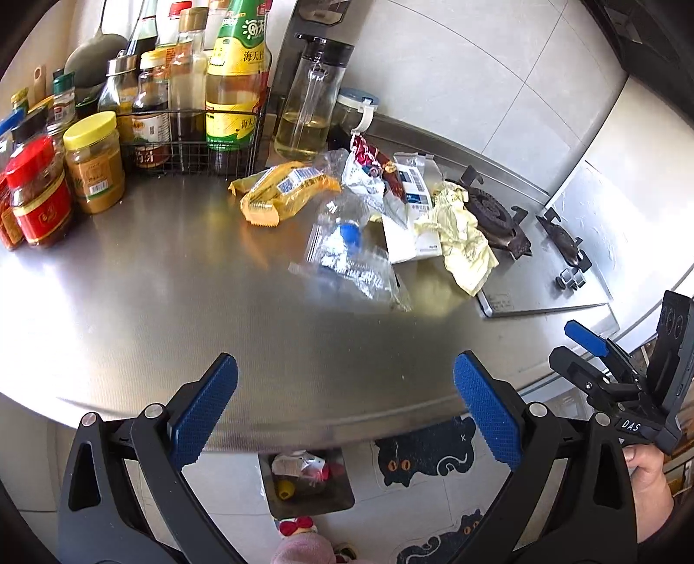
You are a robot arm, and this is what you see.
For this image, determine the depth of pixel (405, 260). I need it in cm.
roughly 28.5 cm
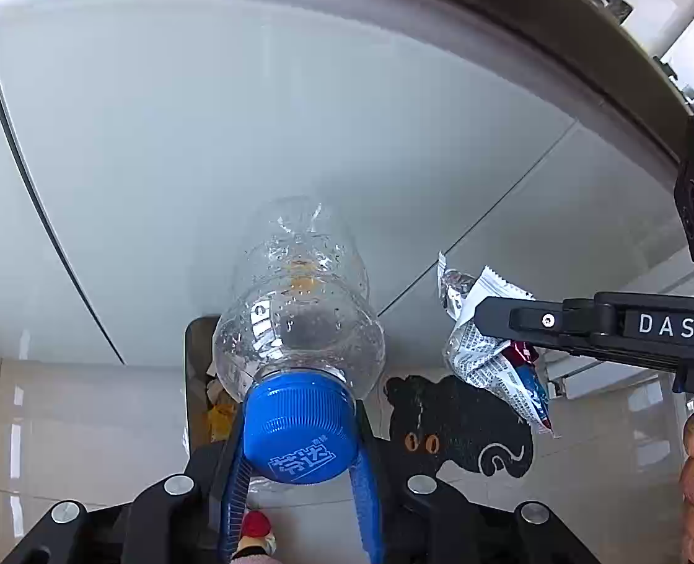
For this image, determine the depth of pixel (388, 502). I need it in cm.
roughly 7.2 cm
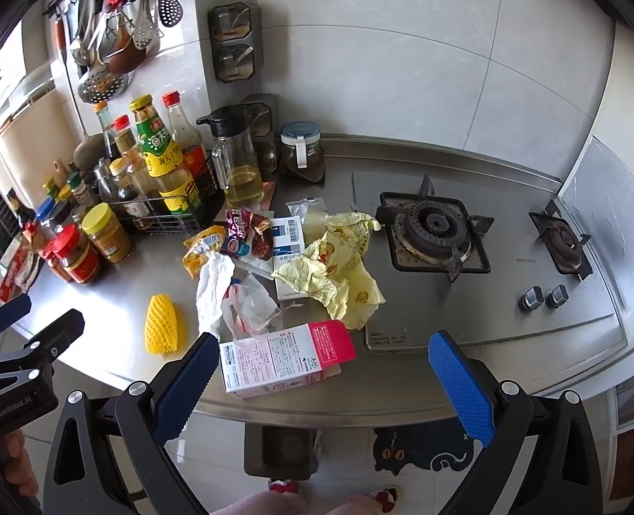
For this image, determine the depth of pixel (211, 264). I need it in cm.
roughly 33.0 cm
